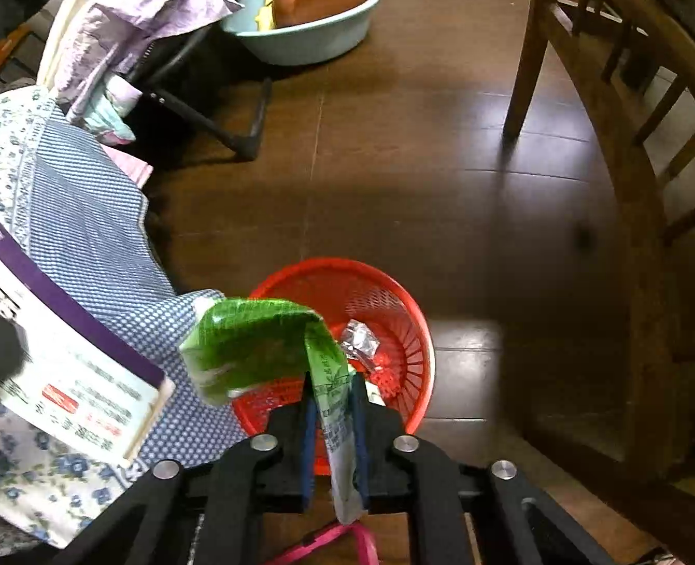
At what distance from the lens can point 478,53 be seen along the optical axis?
564 mm

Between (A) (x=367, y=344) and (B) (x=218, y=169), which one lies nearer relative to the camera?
(A) (x=367, y=344)

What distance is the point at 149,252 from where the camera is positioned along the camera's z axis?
411 mm

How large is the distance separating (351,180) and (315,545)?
2.000 ft

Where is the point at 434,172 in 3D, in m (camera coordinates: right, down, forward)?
(0.149, -0.188, 0.510)

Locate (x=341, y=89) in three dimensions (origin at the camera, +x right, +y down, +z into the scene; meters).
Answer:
(-0.009, -0.419, 0.602)

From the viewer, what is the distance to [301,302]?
0.37 metres

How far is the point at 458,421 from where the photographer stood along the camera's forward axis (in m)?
0.41

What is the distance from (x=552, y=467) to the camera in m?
0.36

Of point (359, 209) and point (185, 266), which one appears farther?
point (185, 266)

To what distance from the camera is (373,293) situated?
338mm

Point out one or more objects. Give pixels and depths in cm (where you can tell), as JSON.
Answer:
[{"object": "barcode", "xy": [1, 301]}, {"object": "wooden chair", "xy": [618, 156]}, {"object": "crumpled green wrapper", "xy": [255, 348], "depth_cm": 10.6}, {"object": "red mesh basket", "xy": [384, 291]}]

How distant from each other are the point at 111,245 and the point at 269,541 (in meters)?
0.53

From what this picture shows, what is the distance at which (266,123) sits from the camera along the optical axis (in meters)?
0.62

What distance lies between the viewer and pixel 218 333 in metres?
0.10

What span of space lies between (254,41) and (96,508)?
78.8 centimetres

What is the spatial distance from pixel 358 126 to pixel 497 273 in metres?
0.37

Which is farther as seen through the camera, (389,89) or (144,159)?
(144,159)
